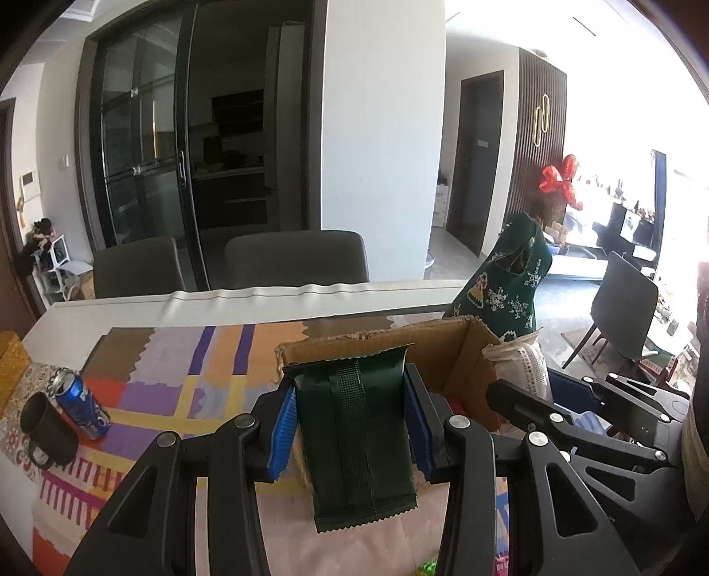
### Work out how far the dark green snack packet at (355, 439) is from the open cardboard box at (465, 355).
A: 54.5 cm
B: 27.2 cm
B: 27.2 cm

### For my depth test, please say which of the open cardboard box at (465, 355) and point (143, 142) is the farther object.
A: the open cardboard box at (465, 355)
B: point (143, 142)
B: point (143, 142)

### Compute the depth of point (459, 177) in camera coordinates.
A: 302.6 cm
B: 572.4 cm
A: 302.6 cm

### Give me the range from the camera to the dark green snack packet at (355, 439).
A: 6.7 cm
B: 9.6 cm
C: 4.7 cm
B: 9.6 cm

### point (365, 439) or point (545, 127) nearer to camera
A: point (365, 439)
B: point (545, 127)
A: point (365, 439)

